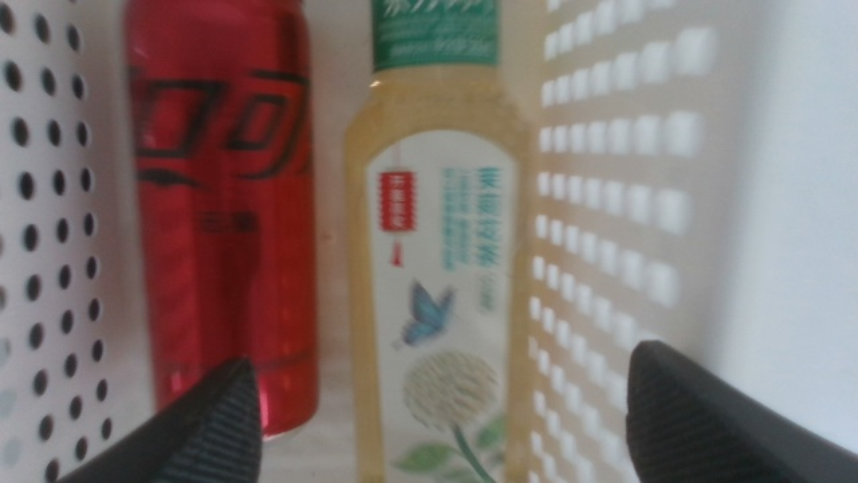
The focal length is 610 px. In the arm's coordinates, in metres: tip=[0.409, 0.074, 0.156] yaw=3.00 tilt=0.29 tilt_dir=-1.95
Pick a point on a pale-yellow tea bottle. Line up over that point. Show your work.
Pale-yellow tea bottle: at (436, 270)
Where the gripper would land: (426, 321)
Error right in the picture ≈ 0.004 m
Error up in the picture ≈ 0.016 m
Picture right, in the arm's axes = (cos(yaw), sin(yaw)) = (cos(3.00), sin(3.00)) = (-0.990, 0.141)
Picture up, in the arm's axes = (-sin(yaw), cos(yaw)) = (-0.141, -0.990)
Move = error right × picture right + error up × picture up = 0.004 × (-0.990, 0.141) + 0.016 × (-0.141, -0.990) = (-0.006, -0.015) m
New position = tip + move = (0.409, 0.074) + (-0.006, -0.015) = (0.403, 0.059) m
Distance to move = √((-0.006)² + (-0.015)²) = 0.016 m
Lined up before moving (within 0.02 m)? 0.016 < 0.02, so yes
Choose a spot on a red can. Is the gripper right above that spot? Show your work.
Red can: at (221, 201)
Where the gripper would land: (426, 321)
Error right in the picture ≈ -0.059 m
Error up in the picture ≈ 0.040 m
Picture right, in the arm's axes = (cos(yaw), sin(yaw)) = (cos(3.00), sin(3.00)) = (-0.990, 0.141)
Picture up, in the arm's axes = (-sin(yaw), cos(yaw)) = (-0.141, -0.990)
Move = error right × picture right + error up × picture up = -0.059 × (-0.990, 0.141) + 0.040 × (-0.141, -0.990) = (0.053, -0.048) m
New position = tip + move = (0.409, 0.074) + (0.053, -0.048) = (0.462, 0.026) m
Distance to move = √(0.053² + (-0.048)²) = 0.072 m
Lined up (within 0.02 m)? 0.072 ≥ 0.02, so no
